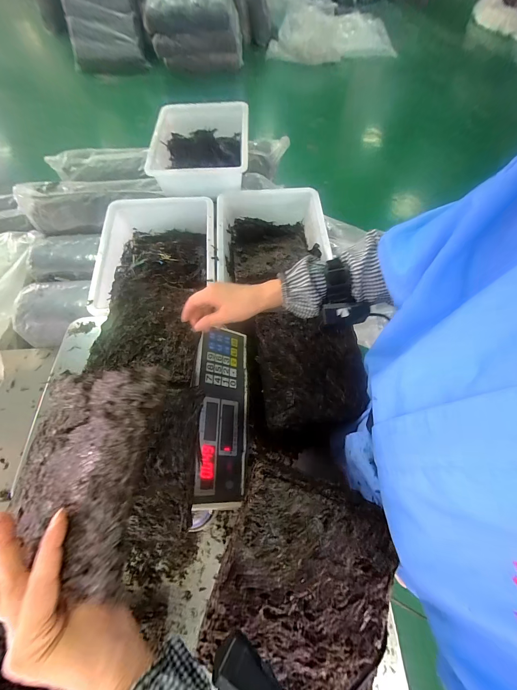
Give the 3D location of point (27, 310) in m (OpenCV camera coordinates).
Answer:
(-0.593, -0.090, 0.707)

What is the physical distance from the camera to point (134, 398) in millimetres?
258

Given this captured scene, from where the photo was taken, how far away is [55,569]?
204 millimetres

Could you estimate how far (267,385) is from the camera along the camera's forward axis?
48.4 cm

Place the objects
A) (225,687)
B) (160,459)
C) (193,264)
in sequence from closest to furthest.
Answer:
(225,687), (160,459), (193,264)

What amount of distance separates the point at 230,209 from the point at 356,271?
540 millimetres

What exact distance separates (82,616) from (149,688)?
0.069 meters

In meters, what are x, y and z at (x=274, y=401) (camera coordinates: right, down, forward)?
(0.028, 0.098, 0.473)

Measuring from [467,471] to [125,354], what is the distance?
1.543ft

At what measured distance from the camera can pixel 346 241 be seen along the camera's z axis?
1208 mm

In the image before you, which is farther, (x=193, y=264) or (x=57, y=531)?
(x=193, y=264)

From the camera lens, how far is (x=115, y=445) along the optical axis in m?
0.237

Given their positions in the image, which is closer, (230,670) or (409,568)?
(230,670)

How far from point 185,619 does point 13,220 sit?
47.41 inches

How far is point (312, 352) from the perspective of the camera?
1.653 feet

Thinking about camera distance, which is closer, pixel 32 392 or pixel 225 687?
pixel 225 687

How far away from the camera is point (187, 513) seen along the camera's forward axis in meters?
0.351

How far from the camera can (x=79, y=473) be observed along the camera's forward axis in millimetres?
236

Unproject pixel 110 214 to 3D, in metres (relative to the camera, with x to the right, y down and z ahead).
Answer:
(-0.400, -0.353, 0.742)

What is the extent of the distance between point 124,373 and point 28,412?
25.50 inches

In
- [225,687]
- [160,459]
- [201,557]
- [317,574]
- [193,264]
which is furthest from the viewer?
[193,264]

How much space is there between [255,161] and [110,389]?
3.126ft

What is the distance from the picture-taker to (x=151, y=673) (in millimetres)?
204
